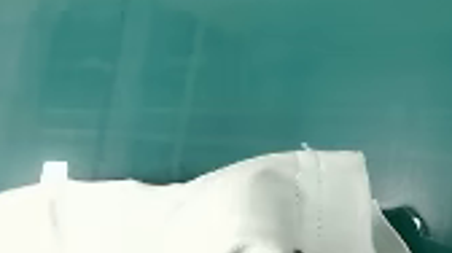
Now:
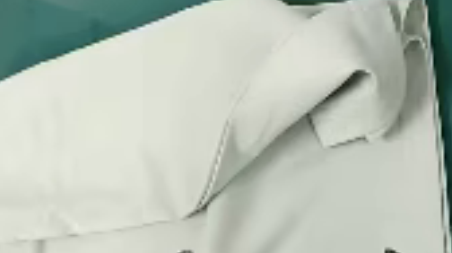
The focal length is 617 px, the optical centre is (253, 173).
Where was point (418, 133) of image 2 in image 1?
out of view
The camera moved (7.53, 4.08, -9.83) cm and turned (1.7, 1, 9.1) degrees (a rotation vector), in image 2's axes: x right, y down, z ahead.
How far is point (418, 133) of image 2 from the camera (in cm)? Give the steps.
Same point in image 1: out of view, so can't triangulate
Depth by eye ≈ 35.1 cm
